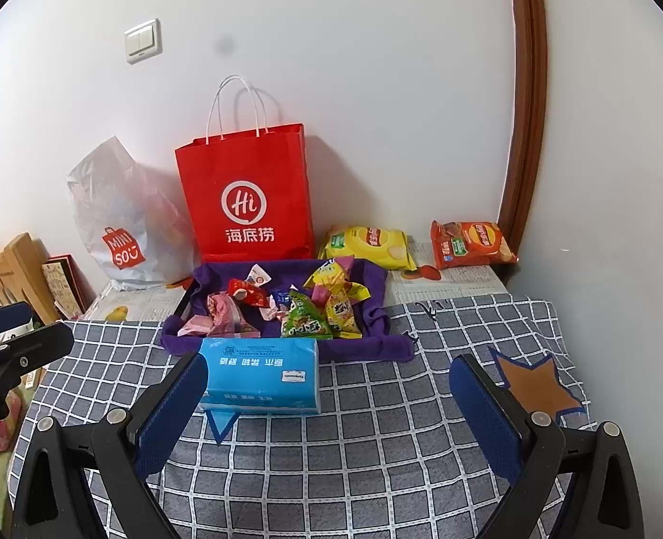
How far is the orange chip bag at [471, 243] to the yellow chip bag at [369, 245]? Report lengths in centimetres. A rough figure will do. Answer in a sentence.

The actual distance between the orange chip bag at [471, 243] and the yellow chip bag at [369, 245] is close to 23 cm.

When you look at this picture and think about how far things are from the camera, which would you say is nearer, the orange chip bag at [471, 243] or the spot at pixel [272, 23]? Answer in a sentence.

Between the orange chip bag at [471, 243] and the spot at pixel [272, 23], the one more in the foreground is the spot at pixel [272, 23].

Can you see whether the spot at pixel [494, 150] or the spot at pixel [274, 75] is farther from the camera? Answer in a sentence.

Of the spot at pixel [494, 150] and the spot at pixel [274, 75], the one sitting further away is the spot at pixel [494, 150].

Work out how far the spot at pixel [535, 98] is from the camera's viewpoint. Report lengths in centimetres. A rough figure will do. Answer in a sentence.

Looking through the camera, the spot at pixel [535, 98] is about 42 cm away.

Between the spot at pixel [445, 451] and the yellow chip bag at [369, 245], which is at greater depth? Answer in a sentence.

Between the spot at pixel [445, 451] and the yellow chip bag at [369, 245], the more distant from the lens is the yellow chip bag at [369, 245].

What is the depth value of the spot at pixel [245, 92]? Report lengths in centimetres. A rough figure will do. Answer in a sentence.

In camera coordinates, the spot at pixel [245, 92] has a depth of 47 cm.

